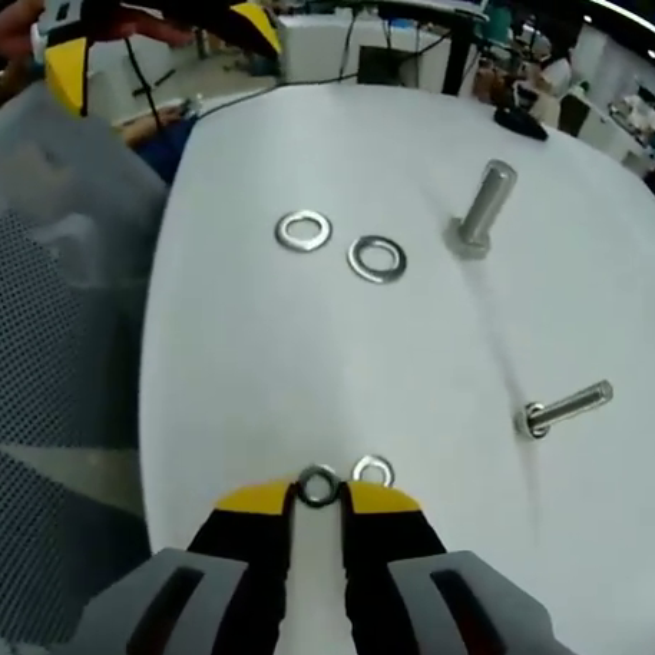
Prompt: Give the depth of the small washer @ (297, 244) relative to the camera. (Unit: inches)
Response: 7.0 in

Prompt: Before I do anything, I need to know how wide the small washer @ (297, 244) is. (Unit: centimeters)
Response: 3.5 cm

